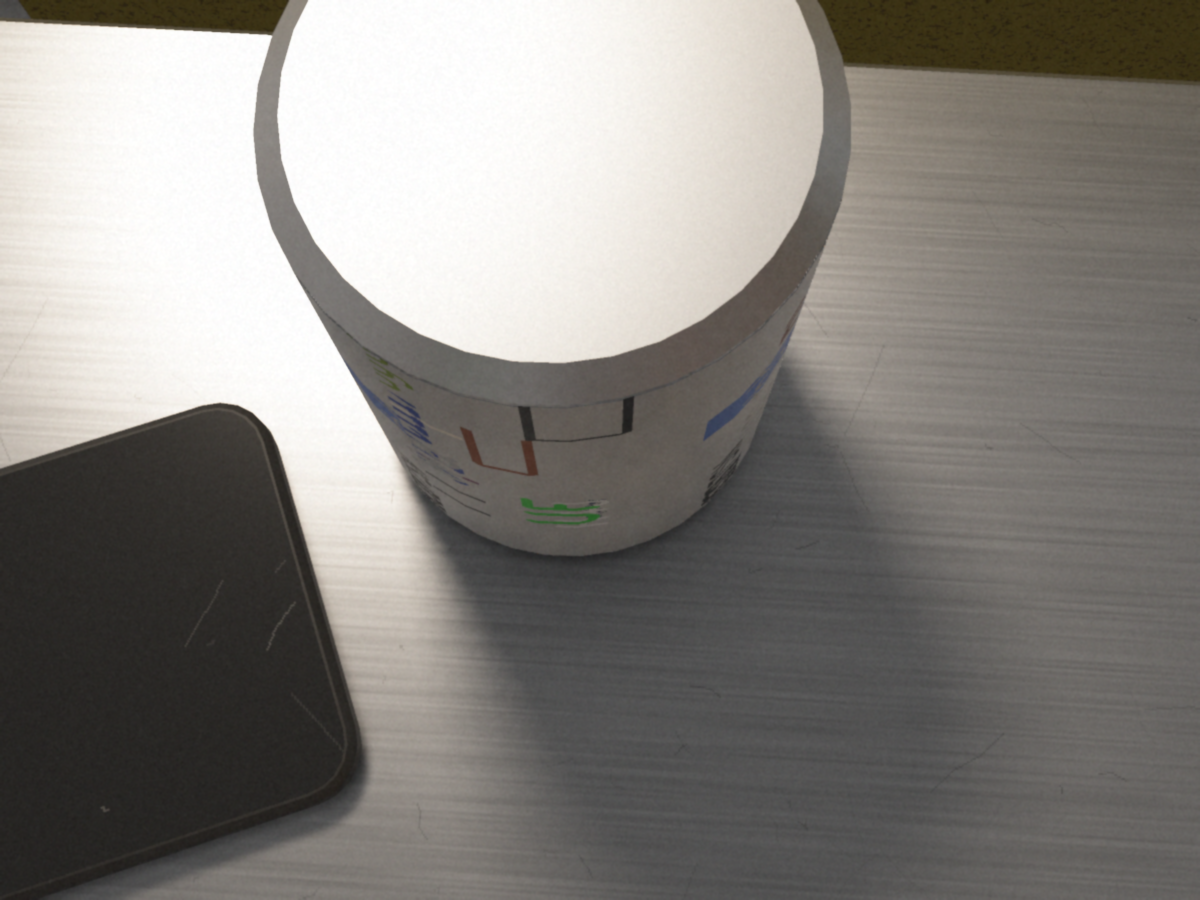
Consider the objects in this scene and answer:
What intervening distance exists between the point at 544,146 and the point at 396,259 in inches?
0.89

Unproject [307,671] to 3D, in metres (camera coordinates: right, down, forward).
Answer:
(-0.052, 0.039, 0.269)

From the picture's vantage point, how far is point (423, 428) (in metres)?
0.21

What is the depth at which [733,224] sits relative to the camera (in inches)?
7.11

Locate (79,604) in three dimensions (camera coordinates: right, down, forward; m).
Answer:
(-0.093, 0.028, 0.272)

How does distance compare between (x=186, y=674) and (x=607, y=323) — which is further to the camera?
(x=186, y=674)

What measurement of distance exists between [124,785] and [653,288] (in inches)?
5.74

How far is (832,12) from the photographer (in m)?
0.72

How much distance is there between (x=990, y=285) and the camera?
29.5cm

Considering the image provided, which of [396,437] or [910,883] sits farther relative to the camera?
[910,883]

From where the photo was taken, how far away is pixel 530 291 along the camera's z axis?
179mm

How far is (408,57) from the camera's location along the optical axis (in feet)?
0.61

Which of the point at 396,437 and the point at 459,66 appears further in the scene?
the point at 396,437

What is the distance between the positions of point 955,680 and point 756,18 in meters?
0.14

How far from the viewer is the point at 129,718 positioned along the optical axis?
0.27 meters

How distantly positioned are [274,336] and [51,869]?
4.09 inches

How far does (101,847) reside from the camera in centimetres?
26.2
